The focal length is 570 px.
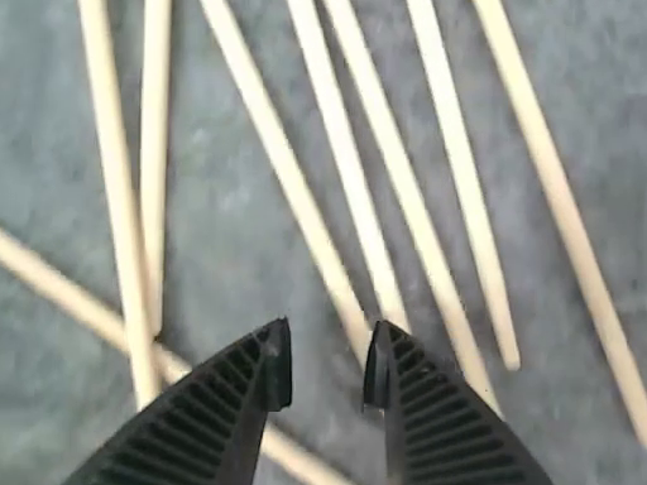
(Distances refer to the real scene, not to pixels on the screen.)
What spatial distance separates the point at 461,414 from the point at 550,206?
75mm

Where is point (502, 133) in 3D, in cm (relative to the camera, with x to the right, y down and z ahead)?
(4.7, -2.9, 15.1)

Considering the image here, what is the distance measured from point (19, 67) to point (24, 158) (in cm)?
2.2

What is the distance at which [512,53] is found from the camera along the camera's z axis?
0.148 m

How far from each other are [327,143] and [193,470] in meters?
0.088

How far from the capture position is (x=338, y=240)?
5.90 inches

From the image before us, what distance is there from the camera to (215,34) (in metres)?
0.146

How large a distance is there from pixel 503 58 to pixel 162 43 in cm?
8.7

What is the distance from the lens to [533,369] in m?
0.154

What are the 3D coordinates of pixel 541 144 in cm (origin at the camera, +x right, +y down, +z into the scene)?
(5.7, -2.6, 15.0)

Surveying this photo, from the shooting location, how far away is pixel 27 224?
0.146 m

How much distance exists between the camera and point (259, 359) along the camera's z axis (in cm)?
11.7

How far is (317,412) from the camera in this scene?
151 millimetres

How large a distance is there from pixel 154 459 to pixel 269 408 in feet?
0.109

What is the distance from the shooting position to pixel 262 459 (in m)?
0.151

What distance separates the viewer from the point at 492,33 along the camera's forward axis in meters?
0.148

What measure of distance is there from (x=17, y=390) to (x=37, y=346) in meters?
0.013

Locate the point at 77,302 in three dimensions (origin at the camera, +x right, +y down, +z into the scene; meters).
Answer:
(-0.062, 0.015, 0.145)
